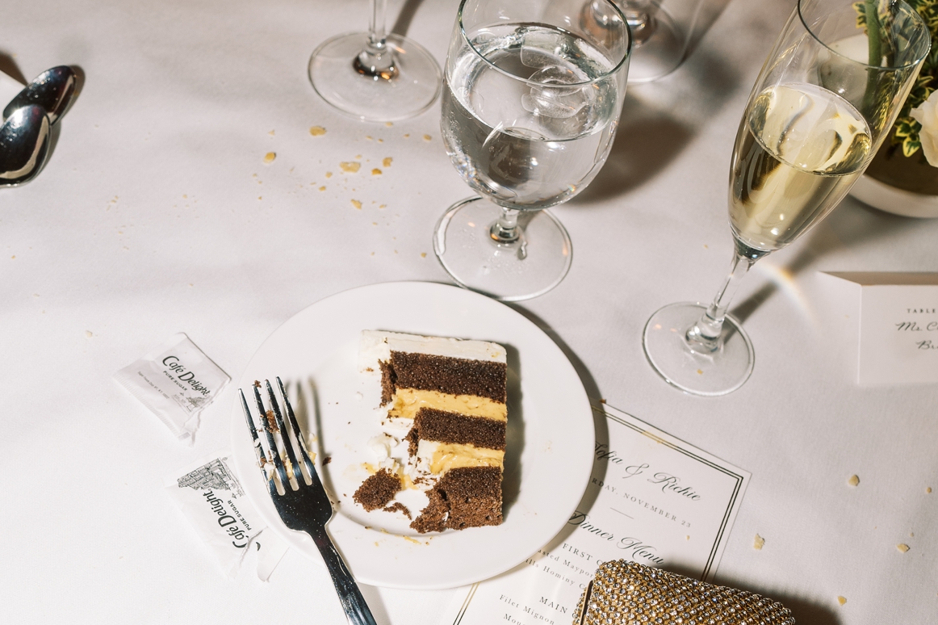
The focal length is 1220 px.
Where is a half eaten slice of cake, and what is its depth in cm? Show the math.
Location: (437, 430)
Edge pixels: (428, 338), (443, 528)
Size in the image = sqrt((443 - 428)**2 + (528 - 338)**2) = 191 px
Physical size ~ 7.4 cm
Distance = focal length * physical size / size in the image = 1220 * 7.4 / 191 = 47.3 cm
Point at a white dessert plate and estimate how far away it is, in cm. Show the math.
Location: (333, 401)
Edge pixels: (255, 350), (577, 500)
Size in the image = sqrt((577 - 255)**2 + (500 - 350)**2) = 355 px
Physical size ~ 14.1 cm
Distance = focal length * physical size / size in the image = 1220 * 14.1 / 355 = 48.5 cm
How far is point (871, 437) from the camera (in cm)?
54.7
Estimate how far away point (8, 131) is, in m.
0.54
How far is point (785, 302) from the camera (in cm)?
58.6
